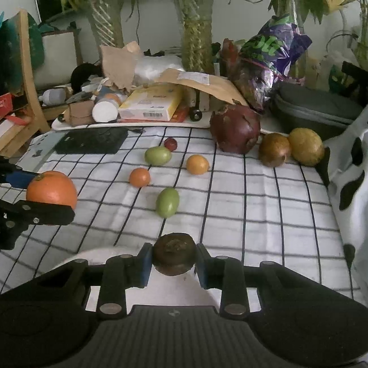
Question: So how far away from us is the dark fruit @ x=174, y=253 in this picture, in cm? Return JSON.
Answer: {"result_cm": 13}

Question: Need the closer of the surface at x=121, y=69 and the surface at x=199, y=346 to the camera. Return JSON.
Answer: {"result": "surface at x=199, y=346"}

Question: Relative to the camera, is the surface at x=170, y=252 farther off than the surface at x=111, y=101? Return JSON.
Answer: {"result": false}

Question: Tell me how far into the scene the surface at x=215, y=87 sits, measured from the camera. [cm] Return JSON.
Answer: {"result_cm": 35}

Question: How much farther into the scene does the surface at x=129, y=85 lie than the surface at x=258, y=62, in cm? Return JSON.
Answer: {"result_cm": 9}

